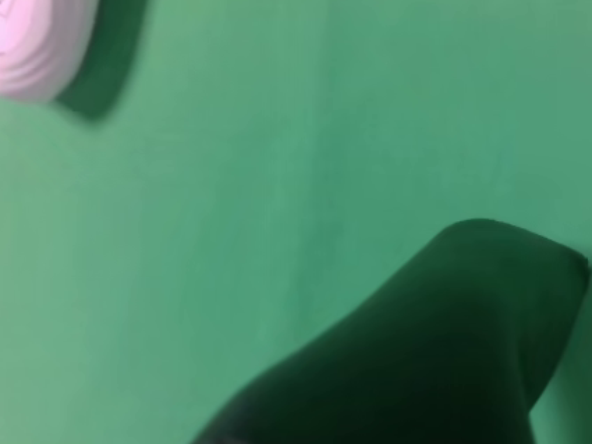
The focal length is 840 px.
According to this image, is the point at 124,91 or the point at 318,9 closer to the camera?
the point at 318,9

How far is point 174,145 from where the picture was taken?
0.294 meters

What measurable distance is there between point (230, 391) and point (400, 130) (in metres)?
0.109

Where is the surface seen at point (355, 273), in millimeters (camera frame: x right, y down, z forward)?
(20, 17, 274)

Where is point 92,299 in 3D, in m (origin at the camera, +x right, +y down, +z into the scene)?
(-0.075, 0.029, 0.312)

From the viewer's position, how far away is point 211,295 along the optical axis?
0.964 feet

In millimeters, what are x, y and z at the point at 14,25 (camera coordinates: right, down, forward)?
(-87, -61, 272)

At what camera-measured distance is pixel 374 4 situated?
0.267 metres

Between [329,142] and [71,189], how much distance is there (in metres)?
0.100

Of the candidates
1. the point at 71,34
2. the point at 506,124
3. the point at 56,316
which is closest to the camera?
the point at 506,124

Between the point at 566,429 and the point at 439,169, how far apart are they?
9.0cm

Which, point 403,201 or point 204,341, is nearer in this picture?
point 403,201

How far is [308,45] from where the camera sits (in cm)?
27.5

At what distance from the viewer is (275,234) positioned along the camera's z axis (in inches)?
11.14

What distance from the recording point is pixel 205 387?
0.299 m

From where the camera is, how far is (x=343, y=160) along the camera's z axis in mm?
273

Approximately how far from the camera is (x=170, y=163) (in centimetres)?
29.5

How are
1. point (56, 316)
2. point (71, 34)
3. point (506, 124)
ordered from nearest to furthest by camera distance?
point (506, 124), point (71, 34), point (56, 316)

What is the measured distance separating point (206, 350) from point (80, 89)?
10.2 cm

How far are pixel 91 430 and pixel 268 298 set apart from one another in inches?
3.63

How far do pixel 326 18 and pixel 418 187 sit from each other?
6.1 cm

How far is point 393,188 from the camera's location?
268 millimetres
